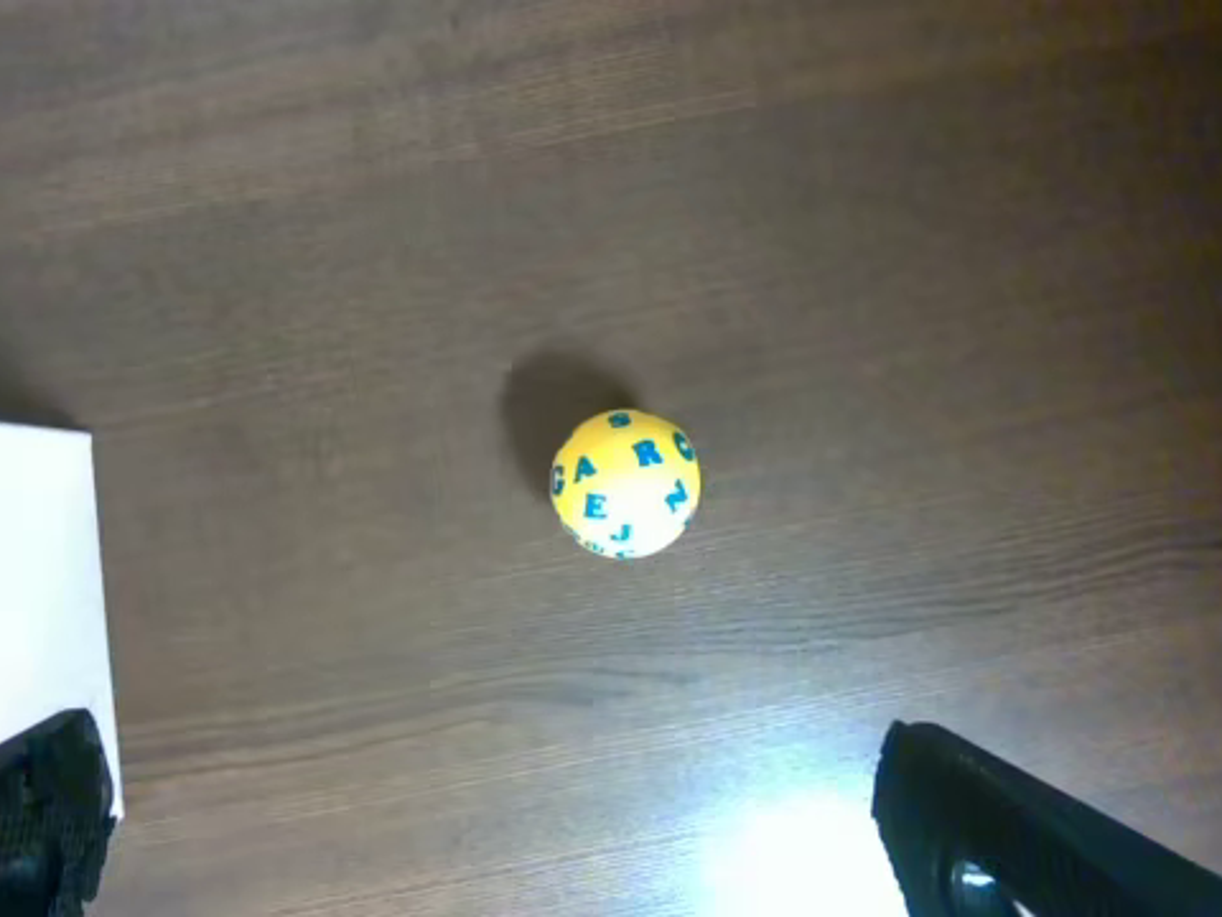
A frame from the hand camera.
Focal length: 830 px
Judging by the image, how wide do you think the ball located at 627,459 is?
6.3 cm.
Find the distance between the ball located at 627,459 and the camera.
34.5 cm.
